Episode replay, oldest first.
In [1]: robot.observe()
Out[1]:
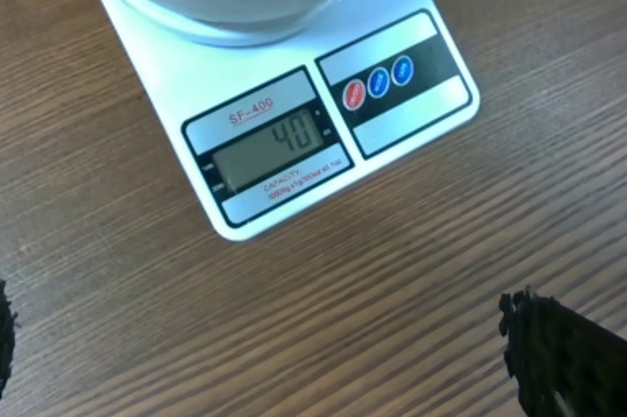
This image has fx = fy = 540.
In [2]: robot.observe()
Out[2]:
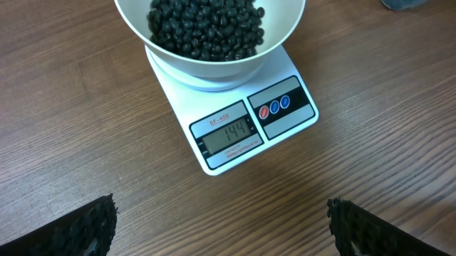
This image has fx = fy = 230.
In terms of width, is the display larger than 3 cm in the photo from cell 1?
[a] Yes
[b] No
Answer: b
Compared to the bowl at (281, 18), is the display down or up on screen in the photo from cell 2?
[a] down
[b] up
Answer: a
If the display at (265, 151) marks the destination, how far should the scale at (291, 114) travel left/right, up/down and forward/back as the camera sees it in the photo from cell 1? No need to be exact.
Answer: left: 1 cm, down: 2 cm, back: 0 cm
